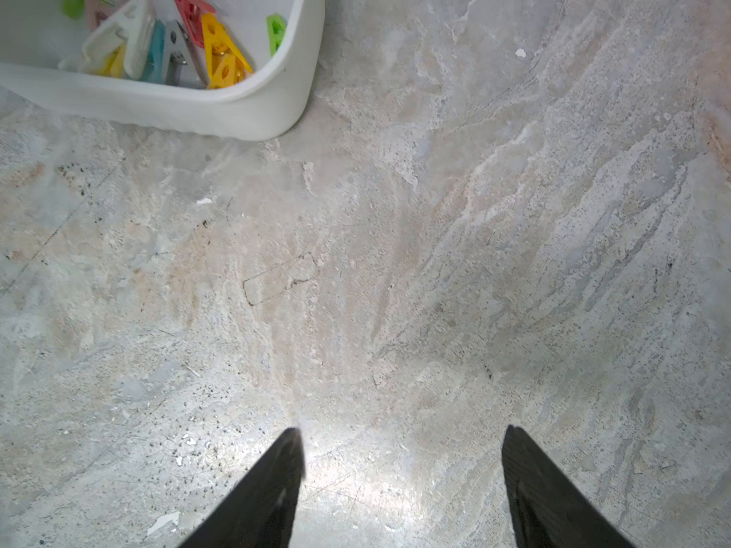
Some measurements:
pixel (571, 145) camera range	22.5 centimetres.
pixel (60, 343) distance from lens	23.9 centimetres.
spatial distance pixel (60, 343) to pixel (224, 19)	26.2 centimetres.
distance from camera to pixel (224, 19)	26.7 centimetres.
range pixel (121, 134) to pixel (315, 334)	21.5 centimetres.
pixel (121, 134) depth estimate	26.2 centimetres.
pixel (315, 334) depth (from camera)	22.3 centimetres.
